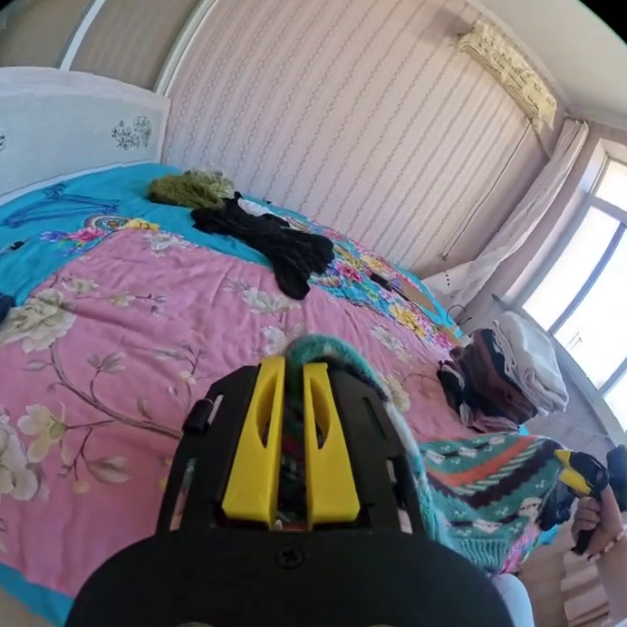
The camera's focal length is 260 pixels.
depth of the spot at pixel (x=424, y=154) = 146.1cm
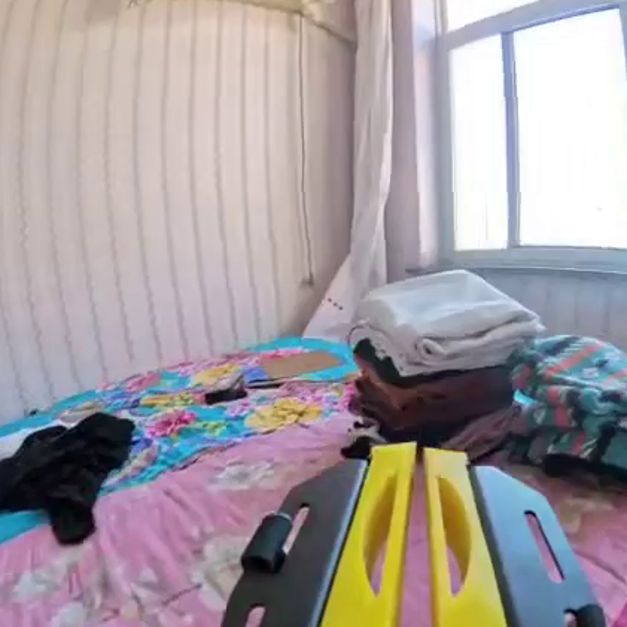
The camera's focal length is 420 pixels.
depth of the spot at pixel (x=600, y=112) = 135.1cm
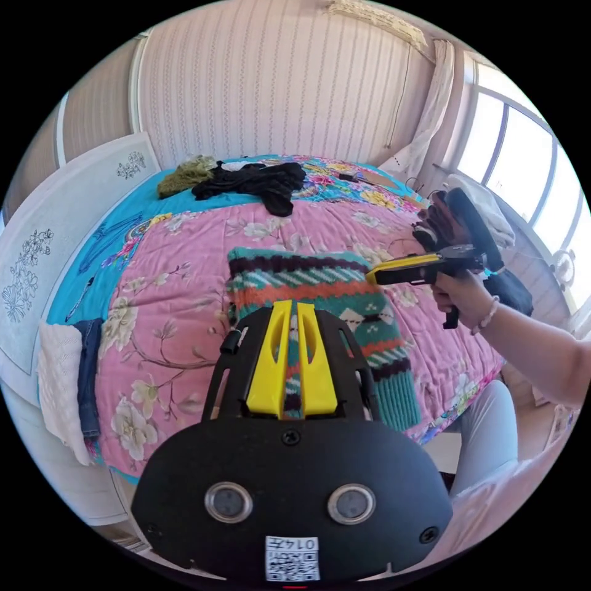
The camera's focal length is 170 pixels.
depth of the spot at pixel (x=438, y=213) = 45.2cm
